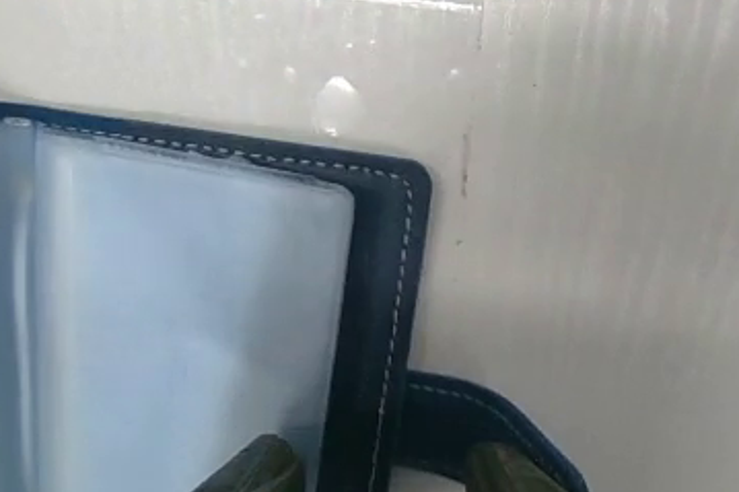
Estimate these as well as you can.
- Need depth of the card holder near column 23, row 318 from the camera. I need it in inches. Answer in JSON.
- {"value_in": 6.1}
- how far is the card holder off the gripper centerline, left or right in inches? Answer in JSON. Positive means right.
- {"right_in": -2.8}
